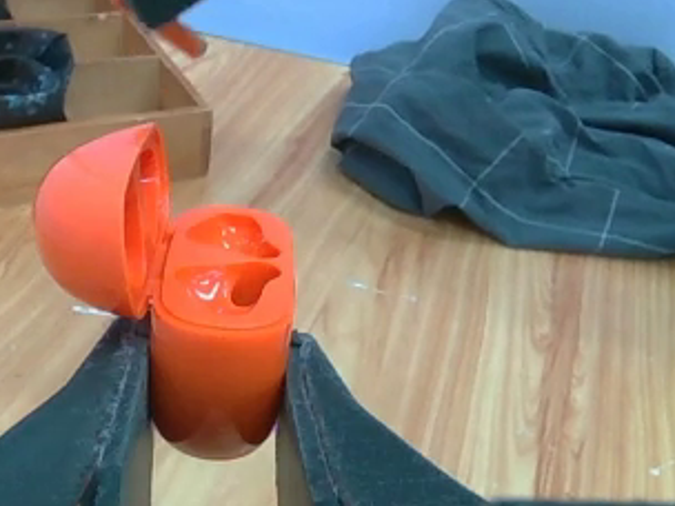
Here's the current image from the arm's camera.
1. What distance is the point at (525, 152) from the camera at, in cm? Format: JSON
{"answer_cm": 54.9}
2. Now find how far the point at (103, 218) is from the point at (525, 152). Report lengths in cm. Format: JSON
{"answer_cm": 46.0}
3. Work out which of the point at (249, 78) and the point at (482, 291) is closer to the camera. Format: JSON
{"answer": "point at (482, 291)"}
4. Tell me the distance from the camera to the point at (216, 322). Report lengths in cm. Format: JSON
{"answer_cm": 11.5}
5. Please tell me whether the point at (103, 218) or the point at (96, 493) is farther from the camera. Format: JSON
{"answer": "point at (103, 218)"}
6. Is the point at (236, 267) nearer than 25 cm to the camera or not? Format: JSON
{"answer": true}
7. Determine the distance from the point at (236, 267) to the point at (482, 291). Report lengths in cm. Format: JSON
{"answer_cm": 39.1}
